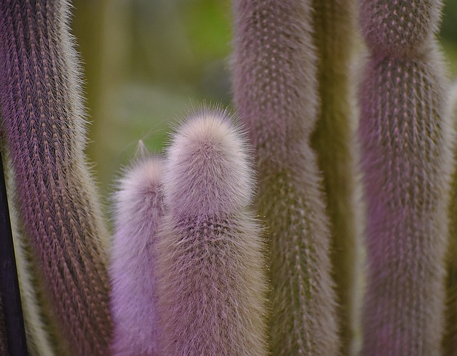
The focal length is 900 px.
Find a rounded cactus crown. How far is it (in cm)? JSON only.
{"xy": [208, 166], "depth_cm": 57.4}
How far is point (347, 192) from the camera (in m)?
0.75
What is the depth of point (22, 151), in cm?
60.9
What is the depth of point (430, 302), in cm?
70.0
